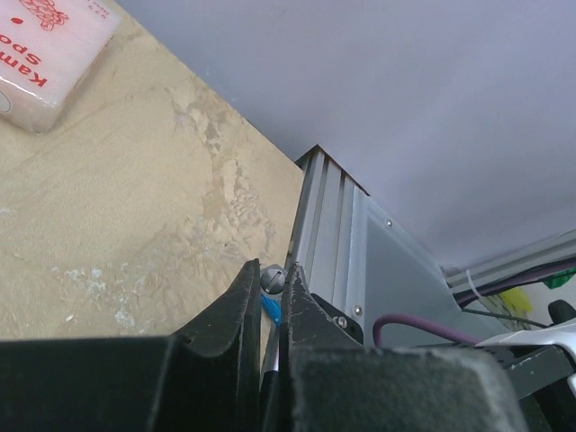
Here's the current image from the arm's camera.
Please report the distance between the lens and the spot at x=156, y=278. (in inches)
8.2in
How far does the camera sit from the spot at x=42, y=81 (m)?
0.183m
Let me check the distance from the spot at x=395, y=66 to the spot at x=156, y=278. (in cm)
28.5cm
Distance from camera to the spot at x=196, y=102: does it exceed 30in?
No
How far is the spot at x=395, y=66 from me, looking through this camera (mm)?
334mm
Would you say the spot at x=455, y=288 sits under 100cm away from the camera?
Yes
